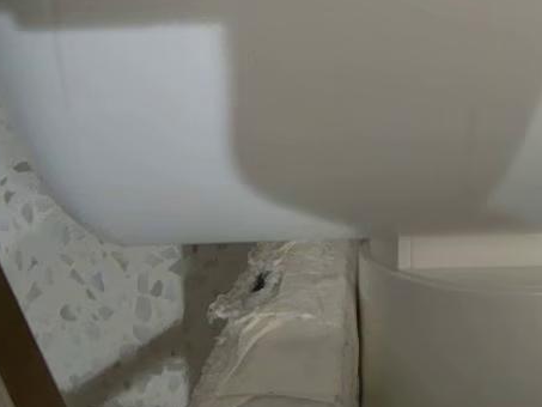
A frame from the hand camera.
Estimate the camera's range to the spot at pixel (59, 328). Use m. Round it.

Roughly 0.19 m.

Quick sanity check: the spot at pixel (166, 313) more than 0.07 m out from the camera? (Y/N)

Y.

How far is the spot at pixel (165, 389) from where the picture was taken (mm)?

Roughly 184 mm.

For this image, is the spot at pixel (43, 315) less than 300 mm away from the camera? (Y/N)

Y.

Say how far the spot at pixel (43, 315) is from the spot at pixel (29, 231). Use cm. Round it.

Roughly 2 cm.

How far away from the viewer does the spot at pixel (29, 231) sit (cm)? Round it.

Roughly 19 cm.

